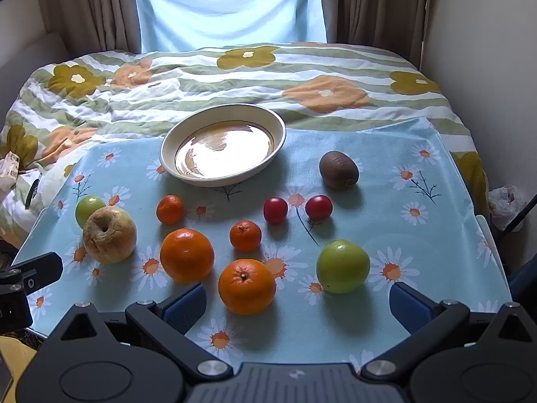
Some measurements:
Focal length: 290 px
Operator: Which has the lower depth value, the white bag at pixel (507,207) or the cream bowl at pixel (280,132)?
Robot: The cream bowl.
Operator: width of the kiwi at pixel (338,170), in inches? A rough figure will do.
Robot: 2 in.
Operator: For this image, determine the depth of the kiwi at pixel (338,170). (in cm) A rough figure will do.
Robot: 37 cm.
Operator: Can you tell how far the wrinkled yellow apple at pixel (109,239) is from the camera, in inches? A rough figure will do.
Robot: 11 in.
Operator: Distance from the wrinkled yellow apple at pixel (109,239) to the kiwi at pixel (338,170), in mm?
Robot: 298 mm.
